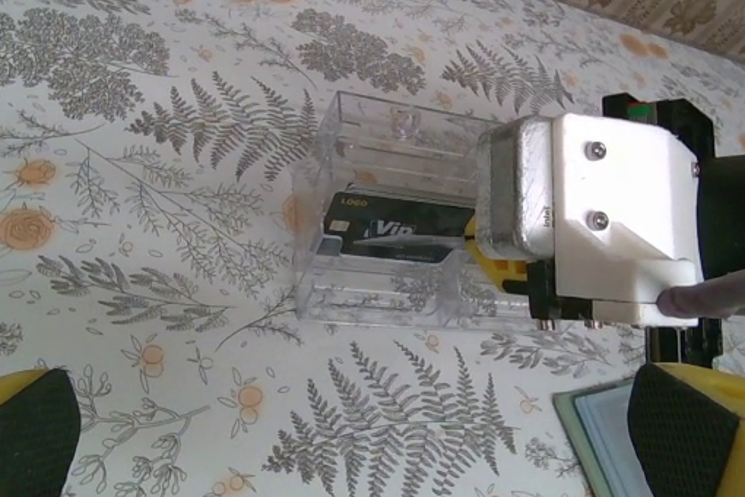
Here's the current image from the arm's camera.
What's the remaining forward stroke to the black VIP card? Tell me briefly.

Approx. 0.220 m.

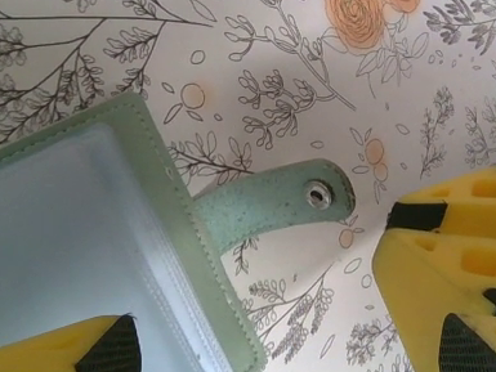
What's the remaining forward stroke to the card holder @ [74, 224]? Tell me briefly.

Approx. 0.042 m.

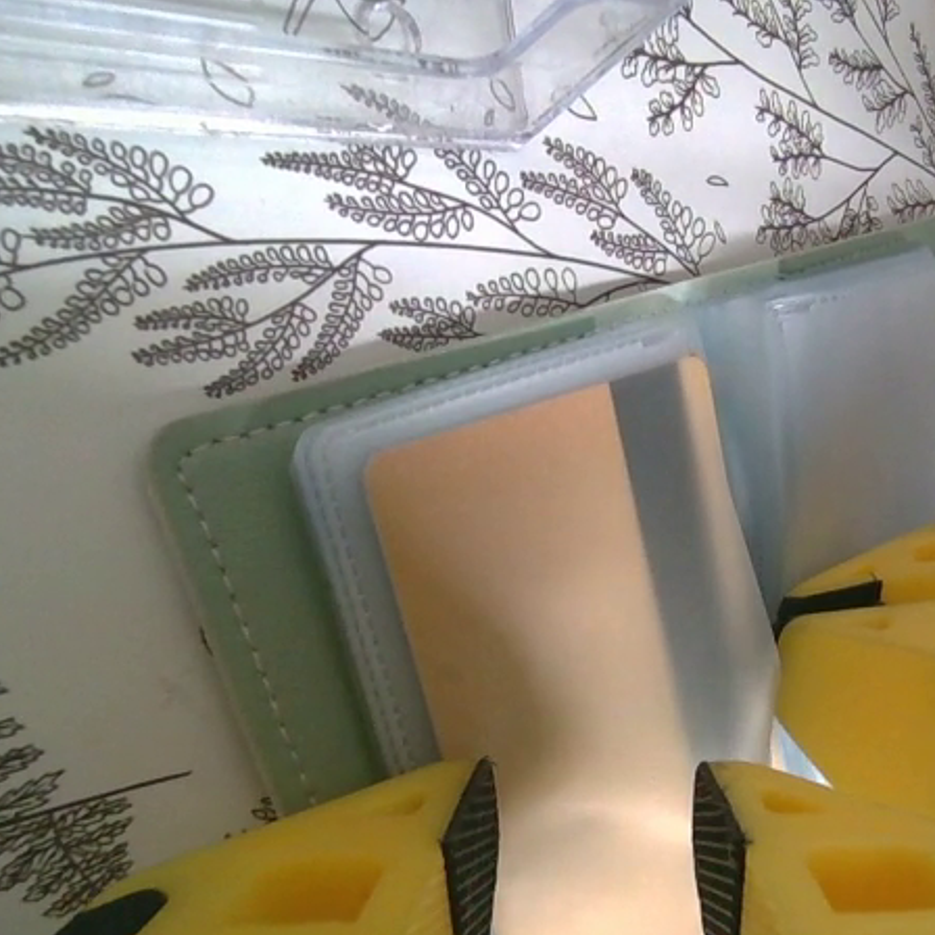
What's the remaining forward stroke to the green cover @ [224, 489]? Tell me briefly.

Approx. 0.008 m.

